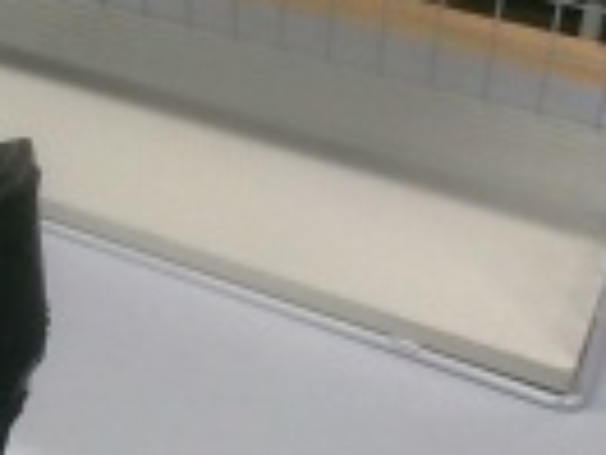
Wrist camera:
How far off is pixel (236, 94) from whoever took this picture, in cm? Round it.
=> Its depth is about 45 cm.
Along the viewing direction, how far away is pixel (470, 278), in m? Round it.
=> It's roughly 0.35 m from the lens.
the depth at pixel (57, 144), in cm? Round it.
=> Pixel (57, 144) sits about 41 cm away.
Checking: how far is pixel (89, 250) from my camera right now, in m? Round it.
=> The depth is 0.37 m.
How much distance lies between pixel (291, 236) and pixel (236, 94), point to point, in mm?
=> Estimated: 108 mm.
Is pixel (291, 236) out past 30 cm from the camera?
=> yes
